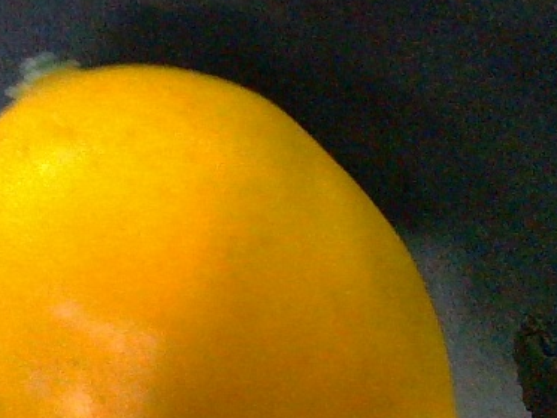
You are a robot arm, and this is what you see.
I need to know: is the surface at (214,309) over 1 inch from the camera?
Yes
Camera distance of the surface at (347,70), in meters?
0.110 meters
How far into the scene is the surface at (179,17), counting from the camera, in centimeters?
10.2 centimeters
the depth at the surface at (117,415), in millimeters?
62 millimeters
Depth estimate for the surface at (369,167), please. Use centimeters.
11.3 centimeters
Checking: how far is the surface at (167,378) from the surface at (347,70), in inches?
2.7 inches
